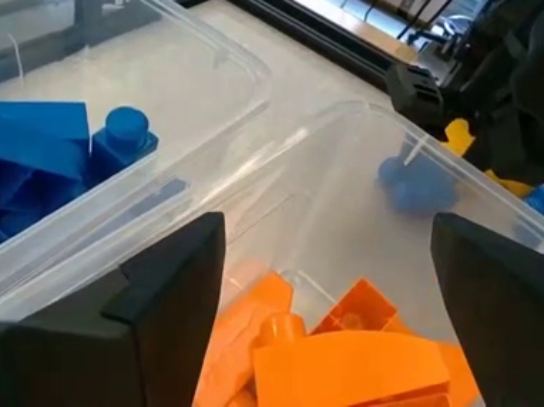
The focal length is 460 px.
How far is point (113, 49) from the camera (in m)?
0.334
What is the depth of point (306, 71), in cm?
58.5
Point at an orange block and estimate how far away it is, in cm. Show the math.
Position in the image: (341, 369)
Edge pixels: (255, 377), (442, 358)
Size in the image = sqrt((442 - 255)^2 + (377 - 358)^2) = 188 px
Actual size: about 9.5 cm
Depth = focal length * actual size / size in the image = 460 * 9.5 / 188 = 23.2 cm
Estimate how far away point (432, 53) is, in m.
0.691
